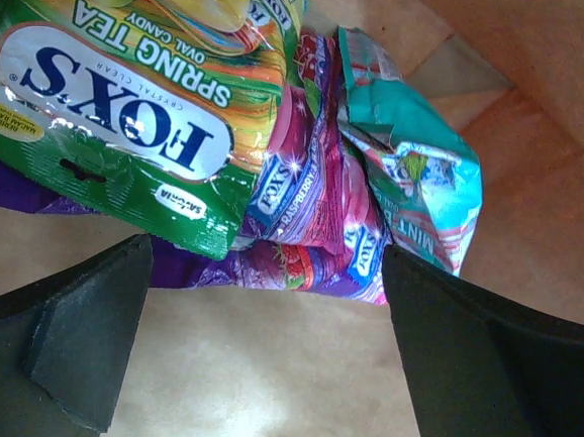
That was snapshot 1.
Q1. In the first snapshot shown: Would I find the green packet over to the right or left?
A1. left

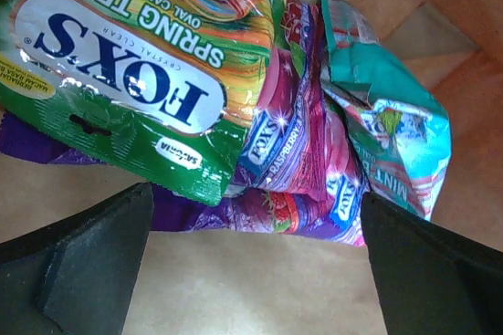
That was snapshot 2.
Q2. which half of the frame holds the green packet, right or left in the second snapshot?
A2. left

